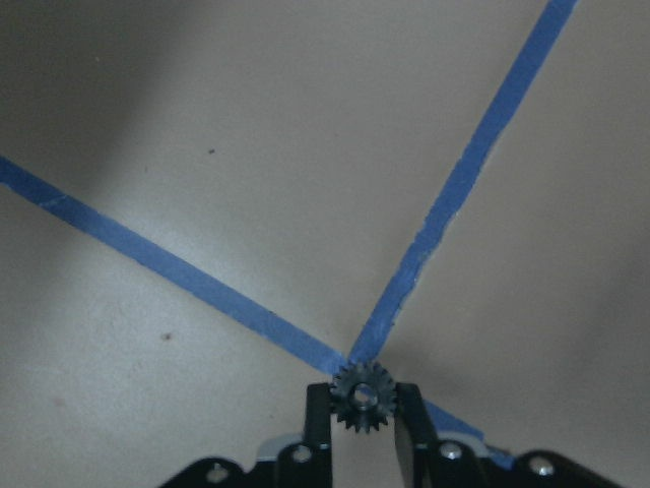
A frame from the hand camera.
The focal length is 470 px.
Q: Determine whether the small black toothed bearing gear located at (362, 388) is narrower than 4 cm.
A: Yes
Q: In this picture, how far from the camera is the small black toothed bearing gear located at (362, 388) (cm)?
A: 15.1
